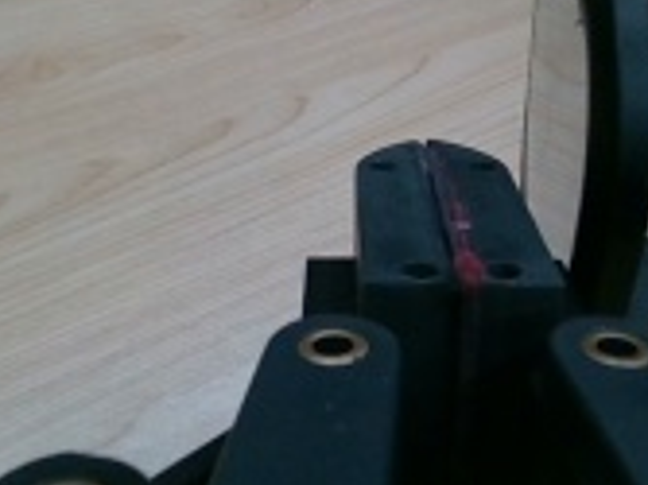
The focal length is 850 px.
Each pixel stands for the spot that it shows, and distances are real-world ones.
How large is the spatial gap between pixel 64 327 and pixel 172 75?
0.12 metres

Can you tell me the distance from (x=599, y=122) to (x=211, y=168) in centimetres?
21.6

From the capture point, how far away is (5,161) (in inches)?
11.03

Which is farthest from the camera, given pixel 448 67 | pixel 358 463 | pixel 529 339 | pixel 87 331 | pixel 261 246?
pixel 448 67

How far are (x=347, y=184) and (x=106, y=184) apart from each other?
0.266ft

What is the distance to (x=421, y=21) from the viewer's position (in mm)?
375

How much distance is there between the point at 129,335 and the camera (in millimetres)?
240

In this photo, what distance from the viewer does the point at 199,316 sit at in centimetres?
24.7

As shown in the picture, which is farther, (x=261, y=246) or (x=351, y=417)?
(x=261, y=246)

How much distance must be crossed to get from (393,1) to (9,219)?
20.7 cm

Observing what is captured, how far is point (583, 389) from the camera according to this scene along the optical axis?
0.222ft

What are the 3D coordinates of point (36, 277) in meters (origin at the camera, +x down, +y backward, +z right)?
(0.010, -0.249, -0.083)

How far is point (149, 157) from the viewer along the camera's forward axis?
0.29 m

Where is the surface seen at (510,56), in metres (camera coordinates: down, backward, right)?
(-0.082, -0.365, 0.082)

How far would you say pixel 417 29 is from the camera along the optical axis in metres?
0.37

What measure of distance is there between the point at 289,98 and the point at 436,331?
25.1 centimetres

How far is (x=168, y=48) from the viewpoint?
1.101 ft

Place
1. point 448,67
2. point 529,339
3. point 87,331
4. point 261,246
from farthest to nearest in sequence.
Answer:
1. point 448,67
2. point 261,246
3. point 87,331
4. point 529,339

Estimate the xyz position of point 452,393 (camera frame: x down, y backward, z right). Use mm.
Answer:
(15, -84, 13)

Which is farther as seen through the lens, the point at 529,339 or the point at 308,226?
the point at 308,226

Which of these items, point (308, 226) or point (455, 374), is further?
point (308, 226)

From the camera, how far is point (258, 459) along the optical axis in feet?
0.20
